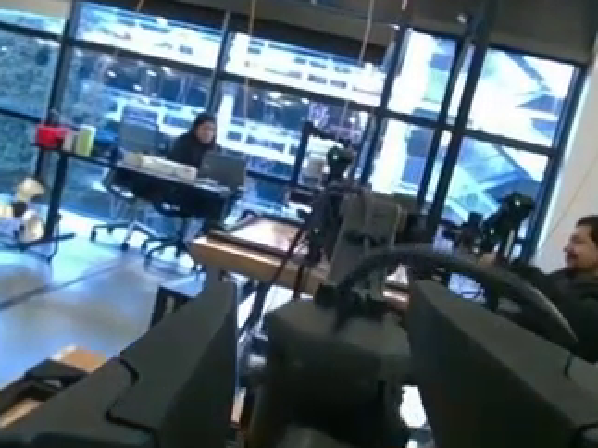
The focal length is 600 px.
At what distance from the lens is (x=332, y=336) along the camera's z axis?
0.242 meters

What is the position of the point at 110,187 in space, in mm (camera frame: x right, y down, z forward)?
(-1348, -259, 4209)

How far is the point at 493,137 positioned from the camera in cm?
461.8

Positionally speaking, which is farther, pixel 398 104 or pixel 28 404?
pixel 398 104

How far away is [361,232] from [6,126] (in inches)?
203.82

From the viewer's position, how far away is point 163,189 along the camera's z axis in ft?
13.094

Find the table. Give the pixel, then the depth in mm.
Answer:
(261, 261), 2096 mm

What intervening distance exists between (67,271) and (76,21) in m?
2.223

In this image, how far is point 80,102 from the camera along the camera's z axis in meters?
4.894

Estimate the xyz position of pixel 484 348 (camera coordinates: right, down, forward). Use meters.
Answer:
(0.024, 0.016, 0.079)

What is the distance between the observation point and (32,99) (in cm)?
487.7

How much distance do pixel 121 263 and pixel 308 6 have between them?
2.455 m

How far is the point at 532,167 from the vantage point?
4582 millimetres

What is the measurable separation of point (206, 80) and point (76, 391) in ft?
16.218

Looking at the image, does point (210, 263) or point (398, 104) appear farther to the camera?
point (398, 104)

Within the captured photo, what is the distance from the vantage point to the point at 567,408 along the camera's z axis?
0.064m

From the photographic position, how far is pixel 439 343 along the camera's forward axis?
93 millimetres

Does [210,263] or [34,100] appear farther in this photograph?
[34,100]
